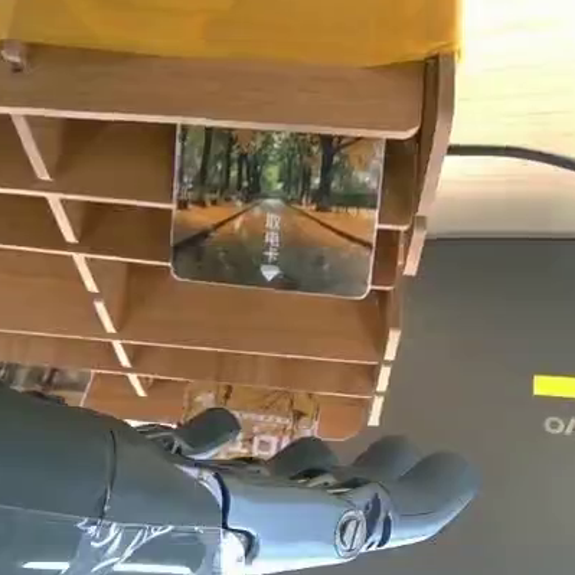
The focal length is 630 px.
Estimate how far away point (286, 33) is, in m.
0.14
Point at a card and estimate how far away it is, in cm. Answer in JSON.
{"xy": [277, 190], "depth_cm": 16.0}
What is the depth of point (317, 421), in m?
0.24
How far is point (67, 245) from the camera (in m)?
0.19
